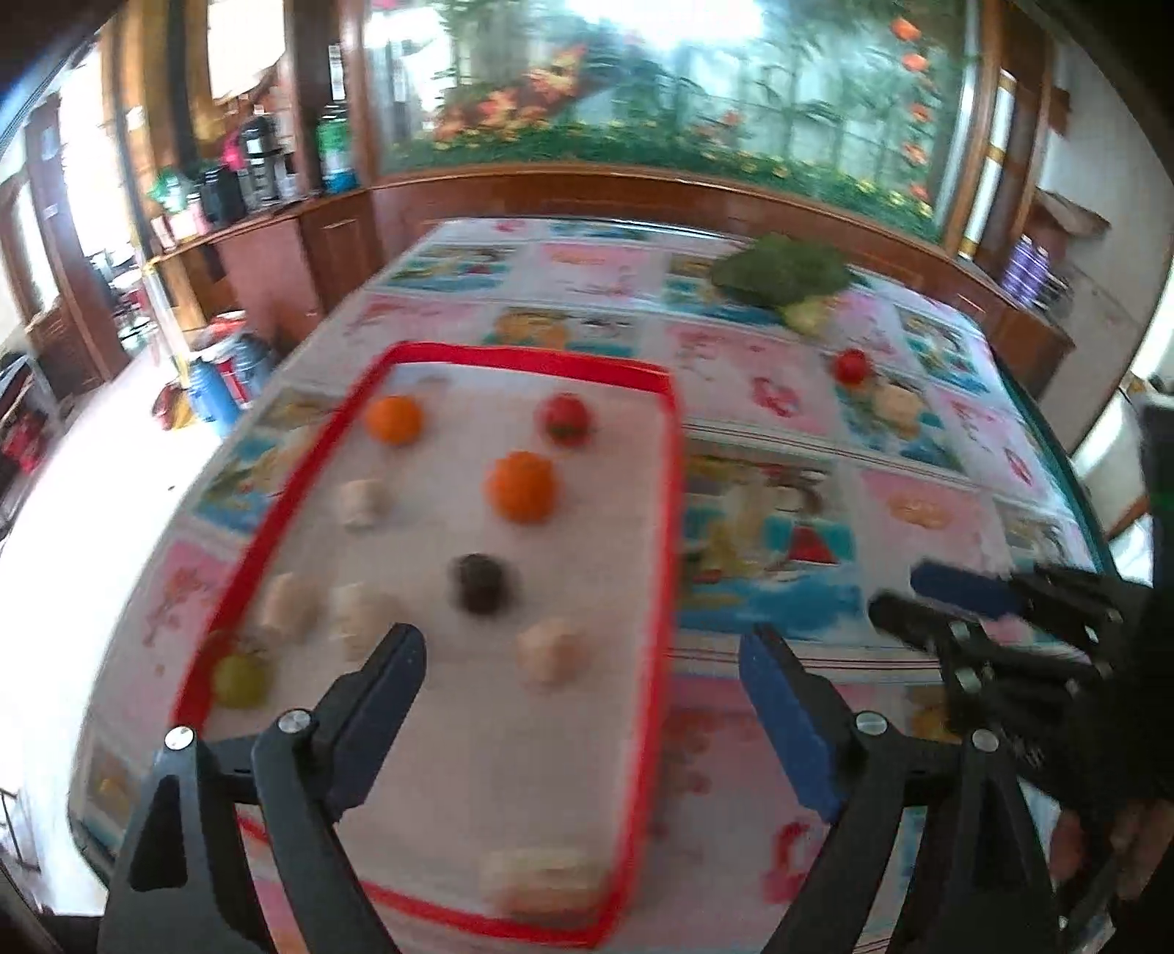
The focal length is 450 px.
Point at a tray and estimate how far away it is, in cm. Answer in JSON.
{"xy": [475, 750], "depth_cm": 15.9}
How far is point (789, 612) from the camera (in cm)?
20.2
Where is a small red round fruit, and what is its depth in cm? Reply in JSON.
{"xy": [564, 415], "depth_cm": 24.2}
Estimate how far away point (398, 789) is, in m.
0.145
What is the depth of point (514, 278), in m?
0.410
